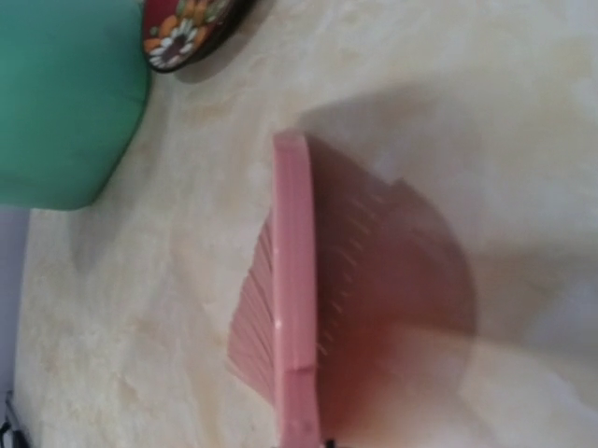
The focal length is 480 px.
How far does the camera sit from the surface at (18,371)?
roughly 61.9 centimetres
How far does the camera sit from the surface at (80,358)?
roughly 40.1 centimetres
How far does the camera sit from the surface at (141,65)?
roughly 34.8 centimetres
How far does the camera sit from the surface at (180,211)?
roughly 28.6 centimetres
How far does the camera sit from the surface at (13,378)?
roughly 65.8 centimetres
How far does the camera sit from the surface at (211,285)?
roughly 25.0 centimetres
